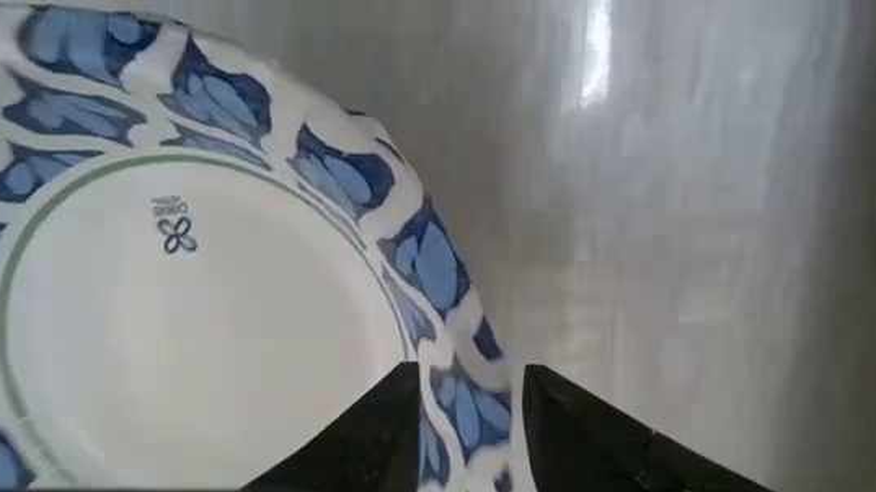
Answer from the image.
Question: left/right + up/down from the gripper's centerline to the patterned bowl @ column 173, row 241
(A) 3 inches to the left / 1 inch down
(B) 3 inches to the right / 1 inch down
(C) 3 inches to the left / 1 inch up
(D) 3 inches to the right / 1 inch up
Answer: C

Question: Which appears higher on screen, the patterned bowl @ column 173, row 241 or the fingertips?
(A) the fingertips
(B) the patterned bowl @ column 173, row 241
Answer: B

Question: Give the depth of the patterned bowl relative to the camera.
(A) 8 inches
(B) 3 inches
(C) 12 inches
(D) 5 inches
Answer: D

